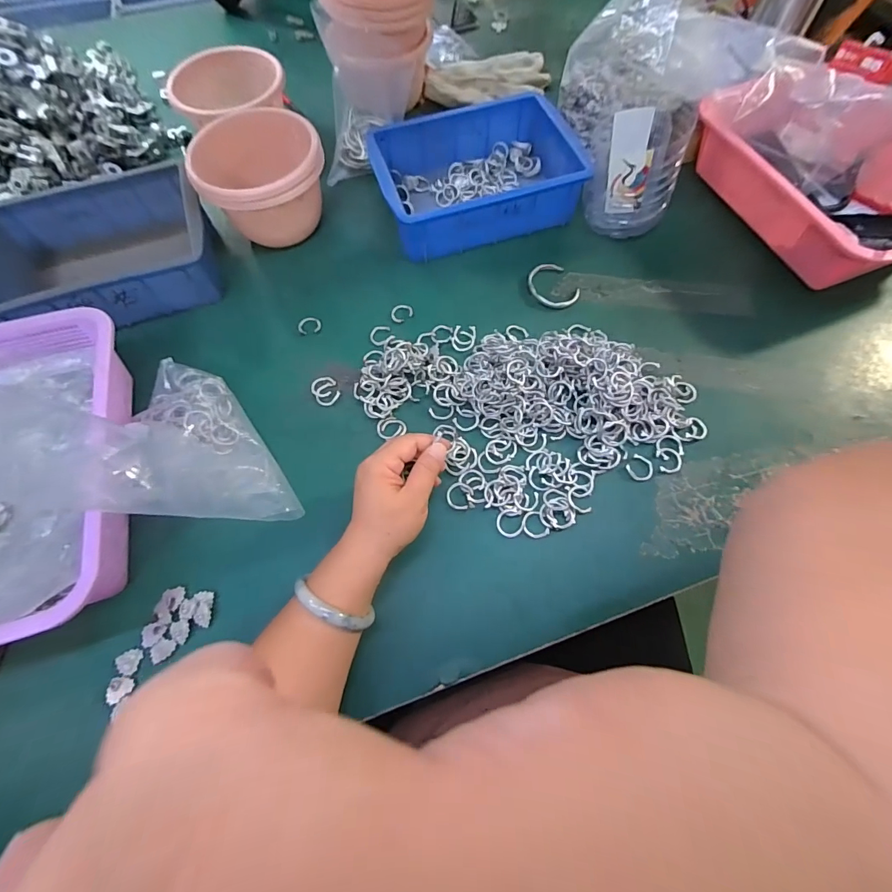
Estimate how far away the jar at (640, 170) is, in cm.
50.4
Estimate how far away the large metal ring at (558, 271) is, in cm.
51.0
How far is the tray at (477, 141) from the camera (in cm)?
54.3
